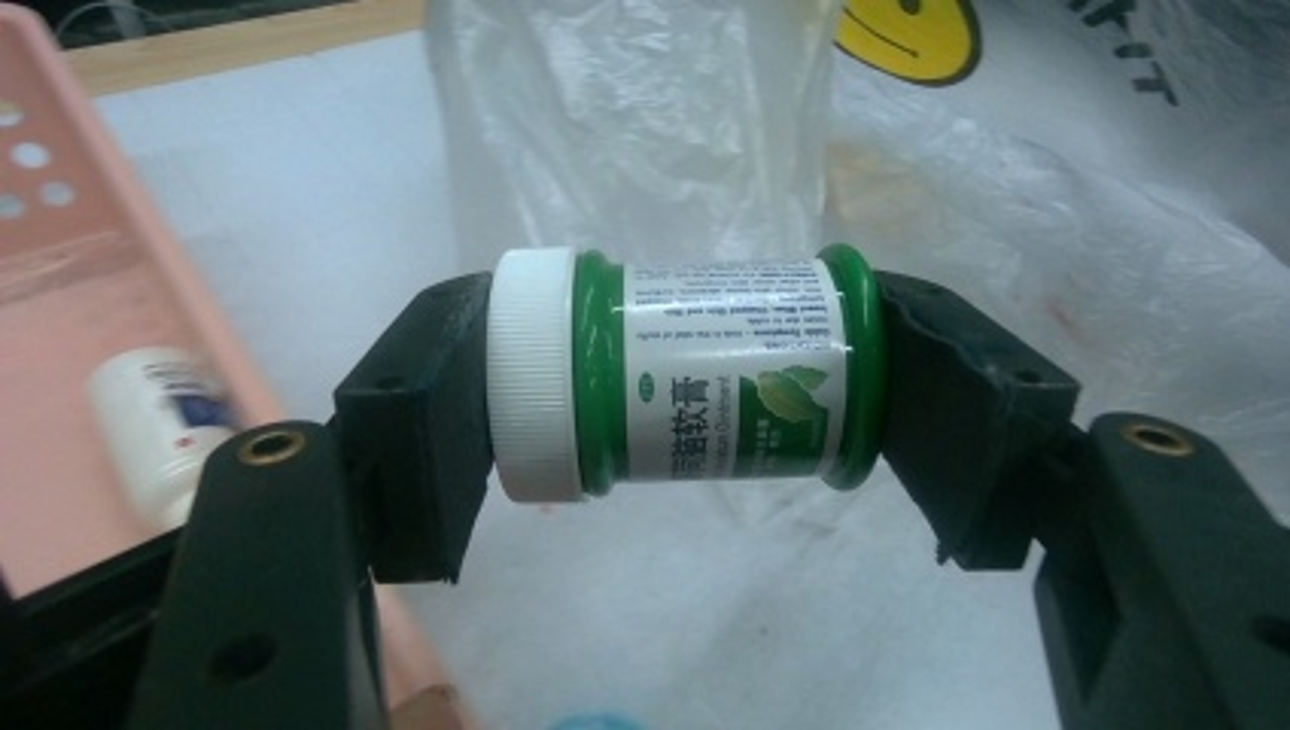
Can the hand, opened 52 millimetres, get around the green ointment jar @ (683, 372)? Yes
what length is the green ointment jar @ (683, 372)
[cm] 5.1 centimetres
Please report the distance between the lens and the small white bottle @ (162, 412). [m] 0.179 metres
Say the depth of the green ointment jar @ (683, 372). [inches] 3.3 inches
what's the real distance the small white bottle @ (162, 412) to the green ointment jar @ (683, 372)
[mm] 167 millimetres
